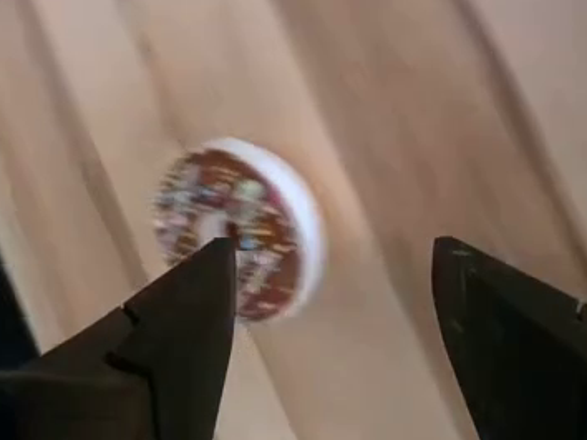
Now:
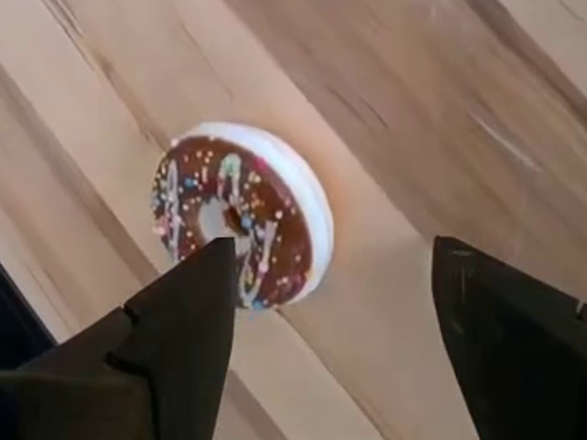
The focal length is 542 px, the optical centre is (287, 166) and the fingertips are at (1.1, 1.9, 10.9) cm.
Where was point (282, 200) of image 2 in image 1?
[286, 235]
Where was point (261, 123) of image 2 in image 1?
[281, 151]
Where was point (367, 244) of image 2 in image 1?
[344, 281]
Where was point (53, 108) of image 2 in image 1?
[79, 66]
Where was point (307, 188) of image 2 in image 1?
[309, 222]
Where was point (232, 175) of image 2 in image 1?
[248, 199]
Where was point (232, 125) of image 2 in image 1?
[255, 147]
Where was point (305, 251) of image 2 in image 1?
[293, 282]
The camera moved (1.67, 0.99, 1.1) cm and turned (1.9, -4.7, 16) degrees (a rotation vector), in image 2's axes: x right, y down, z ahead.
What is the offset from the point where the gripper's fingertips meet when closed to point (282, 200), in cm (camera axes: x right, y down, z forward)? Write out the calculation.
Match in image 1: (286, 235)
Lens distortion: small
Corrected for the turn = (286, 235) rotated by (-1.9, 4.7, -16) degrees = (352, 245)
Parallax in x = 352 - 282 = 70 px
Pixels from centre = 352 - 287 = 65 px
Depth = (focal length * move right - pixels from centre * move ahead) / parallax = (542 * 1.67 - 65 * 1.1) / 70 = (905.14 - 71.5) / 70 = 833.64 / 70 = 11.9 cm
Right of the camera = (x - centre x) * depth / focal length = (282 - 287) * 11.9 / 542 = -0.1 cm
Down from the camera = (y - centre y) * depth / focal length = (200 - 166) * 11.9 / 542 = 0.7 cm
Offset = (right, down, depth) - fingertips = (-0.1, 0.7, 11.9) - (1.1, 1.9, 10.9) = (-1.2, -1.2, 1.0) cm
If I closed now, would that point be between the fingertips? maybe
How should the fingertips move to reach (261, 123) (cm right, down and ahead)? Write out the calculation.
Match in image 1: (281, 151)
Lens distortion: small
Corrected for the turn = (281, 151) rotated by (-1.9, 4.7, -16) degrees = (324, 165)
Parallax in x = 324 - 261 = 63 px
Pixels from centre = 324 - 287 = 37 px
Depth = (focal length * move right - pixels from centre * move ahead) / parallax = (542 * 1.67 - 37 * 1.1) / 63 = (905.14 - 40.7) / 63 = 864.44 / 63 = 13.7 cm
Right of the camera = (x - centre x) * depth / focal length = (261 - 287) * 13.7 / 542 = -0.7 cm
Down from the camera = (y - centre y) * depth / focal length = (123 - 166) * 13.7 / 542 = -1.1 cm
Offset = (right, down, depth) - fingertips = (-0.7, -1.1, 13.7) - (1.1, 1.9, 10.9) = (-1.8, -3.0, 2.8) cm
If I closed now, would that point be between the fingertips? no
